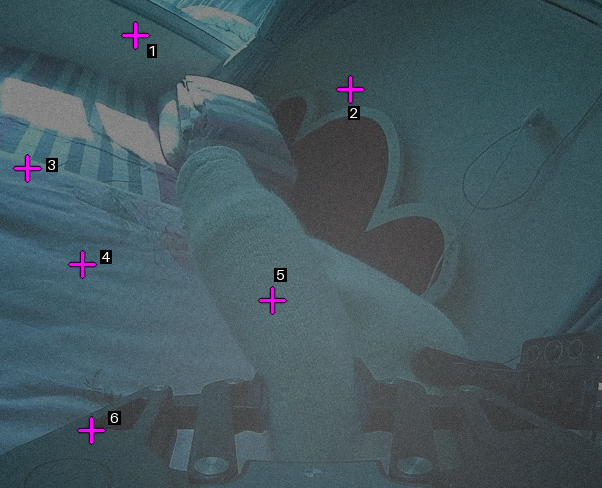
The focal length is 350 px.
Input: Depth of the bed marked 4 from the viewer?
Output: 25.6 cm
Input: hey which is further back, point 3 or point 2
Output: point 2
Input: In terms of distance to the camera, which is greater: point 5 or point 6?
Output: point 5
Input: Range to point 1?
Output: 129.9 cm
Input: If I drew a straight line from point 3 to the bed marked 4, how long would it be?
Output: 14.3 cm
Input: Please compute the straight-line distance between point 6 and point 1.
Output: 178.6 cm
